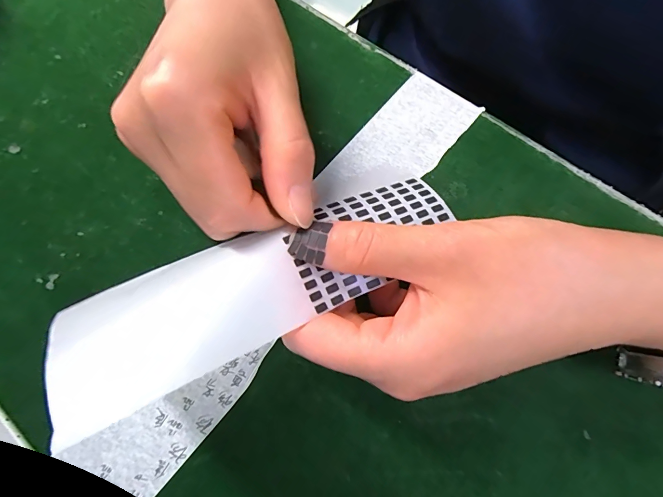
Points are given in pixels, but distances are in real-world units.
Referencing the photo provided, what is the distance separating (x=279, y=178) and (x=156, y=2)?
0.765ft

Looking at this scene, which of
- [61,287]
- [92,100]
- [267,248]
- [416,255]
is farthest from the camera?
[92,100]

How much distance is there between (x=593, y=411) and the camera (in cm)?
17.7

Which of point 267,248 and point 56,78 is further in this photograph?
point 56,78

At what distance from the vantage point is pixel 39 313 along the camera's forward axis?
0.669ft

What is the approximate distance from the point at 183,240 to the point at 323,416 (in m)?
0.122

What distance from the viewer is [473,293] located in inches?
4.74

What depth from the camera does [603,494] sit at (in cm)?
16.9

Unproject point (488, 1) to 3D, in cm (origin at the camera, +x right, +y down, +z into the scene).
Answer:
(8.9, -14.0, 21.6)

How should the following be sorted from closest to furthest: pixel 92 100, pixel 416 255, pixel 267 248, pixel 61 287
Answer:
pixel 416 255
pixel 267 248
pixel 61 287
pixel 92 100

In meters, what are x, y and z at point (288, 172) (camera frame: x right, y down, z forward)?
(-0.016, -0.028, 0.141)

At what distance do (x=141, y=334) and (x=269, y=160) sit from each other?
77mm

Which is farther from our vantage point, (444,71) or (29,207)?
(444,71)

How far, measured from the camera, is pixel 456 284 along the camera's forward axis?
12.4cm

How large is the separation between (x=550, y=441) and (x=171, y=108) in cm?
20.9

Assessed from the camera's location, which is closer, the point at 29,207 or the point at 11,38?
the point at 29,207

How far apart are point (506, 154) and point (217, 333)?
191 mm

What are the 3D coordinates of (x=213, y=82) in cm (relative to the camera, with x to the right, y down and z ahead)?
(-3.9, -5.4, 12.5)

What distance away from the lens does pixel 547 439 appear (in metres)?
0.176

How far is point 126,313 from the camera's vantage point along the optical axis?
0.459ft

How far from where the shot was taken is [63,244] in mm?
218

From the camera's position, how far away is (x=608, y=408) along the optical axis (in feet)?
0.578

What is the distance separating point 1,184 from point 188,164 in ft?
0.601
